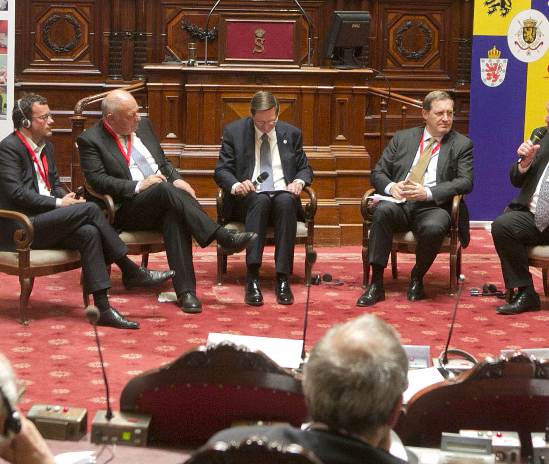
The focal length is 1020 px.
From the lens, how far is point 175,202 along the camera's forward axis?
5.46m

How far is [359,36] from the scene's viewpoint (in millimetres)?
7208

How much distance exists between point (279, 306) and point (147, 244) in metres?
0.80

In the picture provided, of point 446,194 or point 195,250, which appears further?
point 195,250

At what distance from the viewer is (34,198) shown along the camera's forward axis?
5159 mm

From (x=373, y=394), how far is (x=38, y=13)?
6941mm

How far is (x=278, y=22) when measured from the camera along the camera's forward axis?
24.2ft

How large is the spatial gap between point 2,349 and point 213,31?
174 inches

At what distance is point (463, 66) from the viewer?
8619 millimetres

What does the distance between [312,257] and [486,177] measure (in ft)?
13.2

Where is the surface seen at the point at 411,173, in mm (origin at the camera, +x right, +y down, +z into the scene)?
(798, -344, 5963)

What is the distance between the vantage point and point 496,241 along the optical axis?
551 cm

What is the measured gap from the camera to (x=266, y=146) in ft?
19.6

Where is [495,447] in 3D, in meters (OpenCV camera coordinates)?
(0.51, 0.50, 2.38)

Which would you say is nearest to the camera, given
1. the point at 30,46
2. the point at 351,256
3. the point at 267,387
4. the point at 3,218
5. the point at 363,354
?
the point at 363,354

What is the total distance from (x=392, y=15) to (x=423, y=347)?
579 centimetres

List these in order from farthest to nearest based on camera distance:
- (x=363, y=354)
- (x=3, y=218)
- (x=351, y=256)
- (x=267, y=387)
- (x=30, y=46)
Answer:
(x=30, y=46) → (x=351, y=256) → (x=3, y=218) → (x=267, y=387) → (x=363, y=354)

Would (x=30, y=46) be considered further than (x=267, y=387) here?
Yes

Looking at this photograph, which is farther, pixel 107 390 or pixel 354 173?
pixel 354 173

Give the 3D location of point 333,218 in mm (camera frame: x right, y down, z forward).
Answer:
(399, -89, 6925)

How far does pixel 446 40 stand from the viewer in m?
8.57

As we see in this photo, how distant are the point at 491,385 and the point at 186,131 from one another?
471cm

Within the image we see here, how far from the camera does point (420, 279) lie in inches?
227
